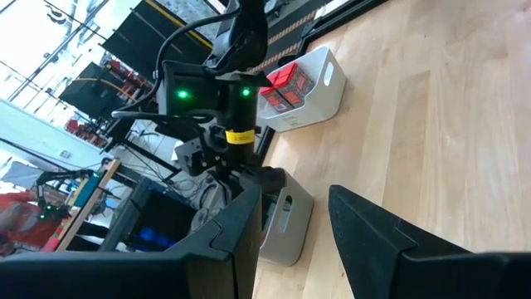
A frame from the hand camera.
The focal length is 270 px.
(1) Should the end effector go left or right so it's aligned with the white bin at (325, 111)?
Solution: right
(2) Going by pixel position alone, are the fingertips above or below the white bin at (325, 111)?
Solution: below
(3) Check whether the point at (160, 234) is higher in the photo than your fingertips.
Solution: no
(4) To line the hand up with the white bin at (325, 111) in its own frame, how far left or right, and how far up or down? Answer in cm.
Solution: right: 10.2 cm and down: 5.0 cm
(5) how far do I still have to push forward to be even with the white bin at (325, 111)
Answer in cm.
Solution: approximately 42.6 cm
